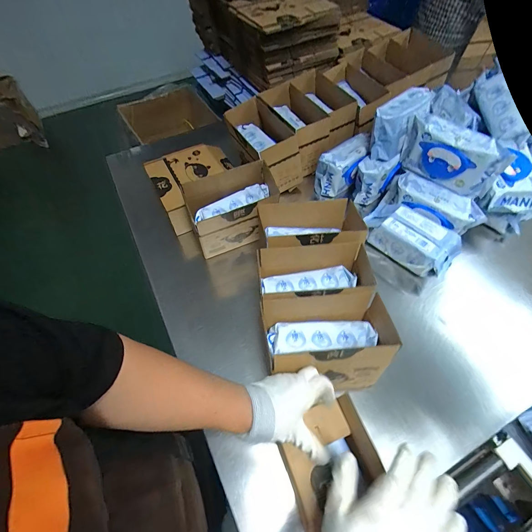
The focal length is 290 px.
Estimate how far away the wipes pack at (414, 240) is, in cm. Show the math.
Edges: (382, 221), (451, 264)
True span ~ 18.9 cm
Span in pixels = sqrt((451 - 382)**2 + (264 - 221)**2) = 81 px
Depth = focal length * true span / span in pixels = 290 * 18.9 / 81 = 67.7 cm
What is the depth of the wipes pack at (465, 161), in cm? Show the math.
Edges: (412, 124), (505, 169)
True span ~ 23.5 cm
Span in pixels = sqrt((505 - 412)**2 + (169 - 124)**2) = 103 px
Depth = focal length * true span / span in pixels = 290 * 23.5 / 103 = 66.2 cm
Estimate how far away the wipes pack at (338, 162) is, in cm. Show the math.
Edges: (359, 133), (327, 199)
True span ~ 20.2 cm
Span in pixels = sqrt((359 - 327)**2 + (199 - 133)**2) = 73 px
Depth = focal length * true span / span in pixels = 290 * 20.2 / 73 = 80.2 cm
